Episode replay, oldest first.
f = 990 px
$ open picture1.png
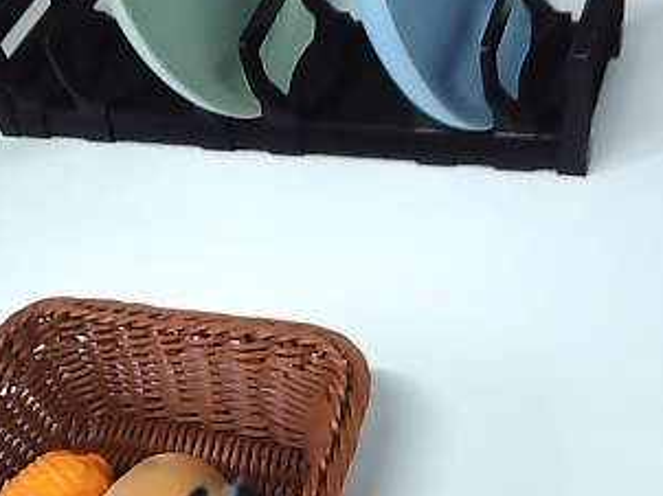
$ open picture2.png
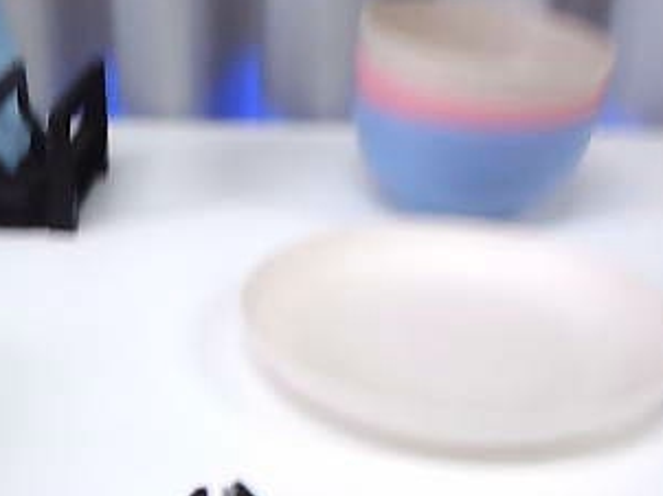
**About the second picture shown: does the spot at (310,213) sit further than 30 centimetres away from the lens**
Yes

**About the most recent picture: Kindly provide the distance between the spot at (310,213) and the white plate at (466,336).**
~17.4 centimetres

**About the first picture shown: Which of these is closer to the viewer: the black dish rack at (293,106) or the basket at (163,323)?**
The basket

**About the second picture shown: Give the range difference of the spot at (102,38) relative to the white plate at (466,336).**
~30.4 centimetres

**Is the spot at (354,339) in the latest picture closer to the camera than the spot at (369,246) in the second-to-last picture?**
Yes

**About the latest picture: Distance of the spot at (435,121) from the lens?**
~56.2 centimetres

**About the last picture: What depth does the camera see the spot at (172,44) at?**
~76.6 centimetres

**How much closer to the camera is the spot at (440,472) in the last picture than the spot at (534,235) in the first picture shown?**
15.5 centimetres

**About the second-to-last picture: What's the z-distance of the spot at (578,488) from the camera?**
~44.0 centimetres

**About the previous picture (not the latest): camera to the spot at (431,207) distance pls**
~57.5 centimetres

